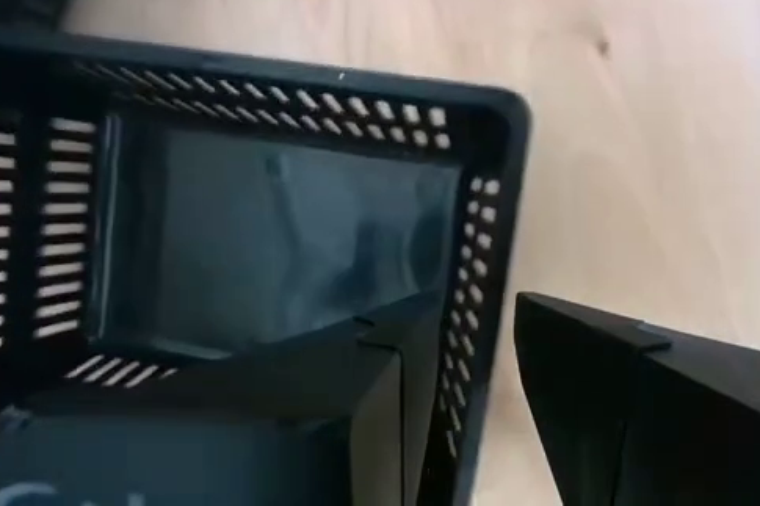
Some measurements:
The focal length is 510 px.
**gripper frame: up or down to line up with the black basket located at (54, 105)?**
In the gripper's frame, the vertical direction toward the black basket located at (54, 105) is up.

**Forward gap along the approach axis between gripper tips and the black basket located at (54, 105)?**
The black basket located at (54, 105) is 6.3 centimeters ahead.

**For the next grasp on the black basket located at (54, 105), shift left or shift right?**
Should be left.

